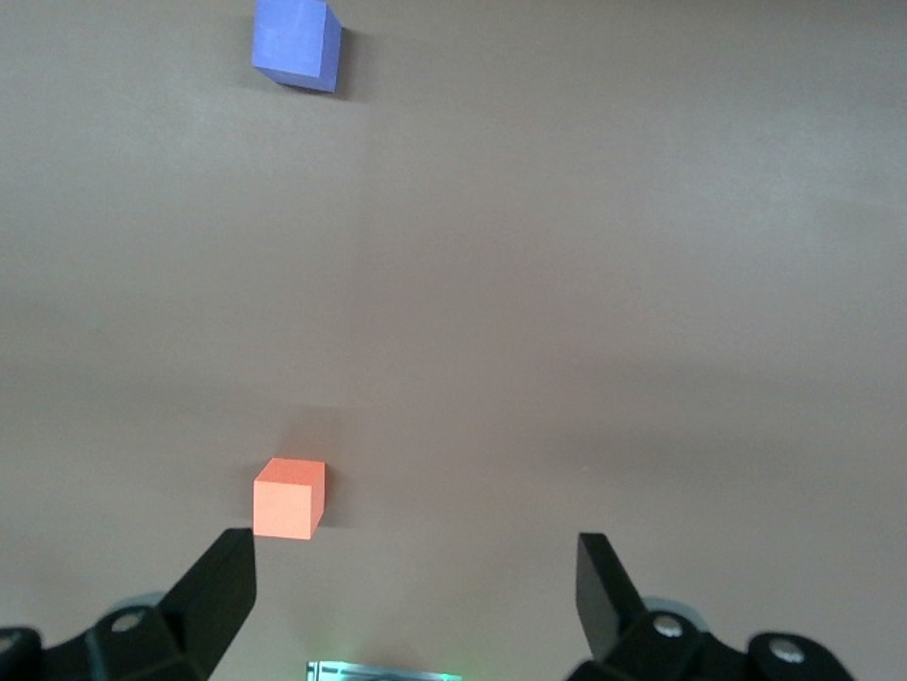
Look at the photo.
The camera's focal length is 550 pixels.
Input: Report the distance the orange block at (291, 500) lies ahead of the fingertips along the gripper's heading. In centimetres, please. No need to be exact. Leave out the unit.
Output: 39
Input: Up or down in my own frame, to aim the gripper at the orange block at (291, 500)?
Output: down
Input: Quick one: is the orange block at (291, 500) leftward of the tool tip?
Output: yes
